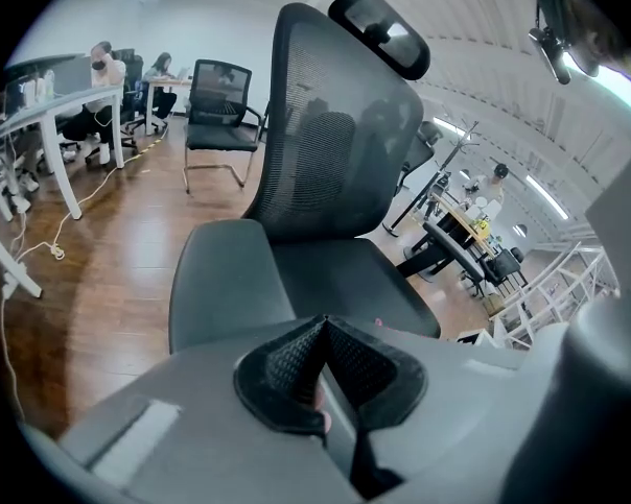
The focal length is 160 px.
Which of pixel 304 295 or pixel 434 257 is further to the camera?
pixel 434 257

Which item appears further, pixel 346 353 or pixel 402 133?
pixel 402 133

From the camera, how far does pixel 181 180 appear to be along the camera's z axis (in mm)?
1004

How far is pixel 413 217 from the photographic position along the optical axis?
8.994 ft

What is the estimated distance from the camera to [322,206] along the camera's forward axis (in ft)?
1.263

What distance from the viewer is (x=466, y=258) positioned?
32.4 centimetres

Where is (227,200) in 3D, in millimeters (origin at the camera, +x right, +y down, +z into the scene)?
(-675, -384, 1084)

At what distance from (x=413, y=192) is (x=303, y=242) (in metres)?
4.078

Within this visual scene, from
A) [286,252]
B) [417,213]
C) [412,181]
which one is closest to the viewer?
[286,252]

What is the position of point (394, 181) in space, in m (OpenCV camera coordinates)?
(0.254, -0.229, 0.446)

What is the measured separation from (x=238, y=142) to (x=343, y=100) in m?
0.918

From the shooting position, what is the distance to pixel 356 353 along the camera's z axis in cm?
7.5

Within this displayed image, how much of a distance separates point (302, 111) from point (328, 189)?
0.179m

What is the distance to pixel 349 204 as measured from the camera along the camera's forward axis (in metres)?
0.420

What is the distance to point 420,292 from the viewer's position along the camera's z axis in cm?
137.2

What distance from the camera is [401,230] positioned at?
82.98 inches

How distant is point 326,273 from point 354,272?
9.1cm

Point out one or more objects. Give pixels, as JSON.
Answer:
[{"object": "armrest", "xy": [221, 282]}]
